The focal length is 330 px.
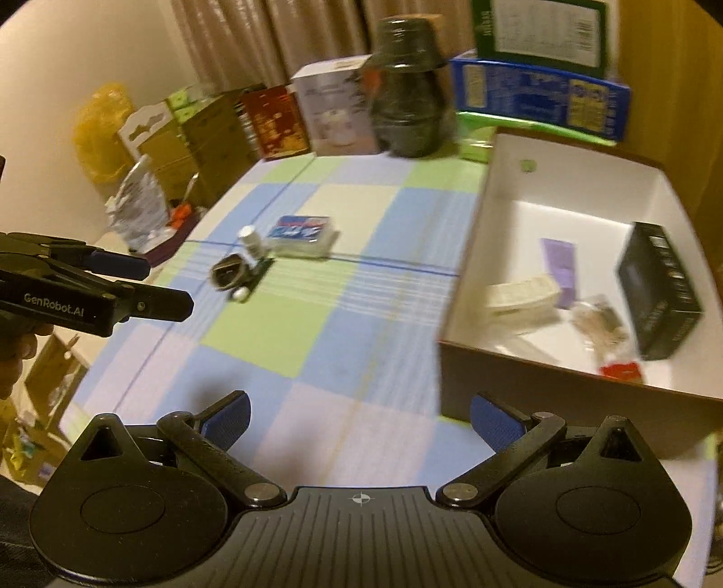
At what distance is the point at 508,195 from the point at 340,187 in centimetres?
27.5

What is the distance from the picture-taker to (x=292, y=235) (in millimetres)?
438

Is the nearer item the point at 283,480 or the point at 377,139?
the point at 283,480

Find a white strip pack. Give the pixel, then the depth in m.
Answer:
(519, 293), 0.291 m

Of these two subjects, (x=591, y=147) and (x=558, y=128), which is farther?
(x=558, y=128)

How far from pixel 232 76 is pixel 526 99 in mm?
1791

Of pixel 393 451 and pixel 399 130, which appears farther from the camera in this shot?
pixel 399 130

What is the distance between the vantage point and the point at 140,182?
98.2 centimetres

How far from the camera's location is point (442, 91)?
47.6 centimetres

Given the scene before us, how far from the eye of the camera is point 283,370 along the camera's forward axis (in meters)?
0.344

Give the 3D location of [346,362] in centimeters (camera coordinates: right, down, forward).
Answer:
(-1.4, 4.9, 33.7)

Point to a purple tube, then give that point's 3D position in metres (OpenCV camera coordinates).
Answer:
(560, 267), at (0.220, -0.051, 0.324)

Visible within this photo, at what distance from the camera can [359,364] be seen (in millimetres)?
333

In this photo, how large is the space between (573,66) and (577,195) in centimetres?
19.6

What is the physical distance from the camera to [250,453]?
291 millimetres

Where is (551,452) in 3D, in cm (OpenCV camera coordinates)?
(5.0, 3.6, 7.3)

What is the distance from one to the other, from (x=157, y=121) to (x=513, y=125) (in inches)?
61.12

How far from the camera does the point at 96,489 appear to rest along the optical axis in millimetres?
45

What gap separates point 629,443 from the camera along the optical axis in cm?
6.3

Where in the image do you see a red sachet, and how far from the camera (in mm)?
[623,370], 237 mm

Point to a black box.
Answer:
(659,289)
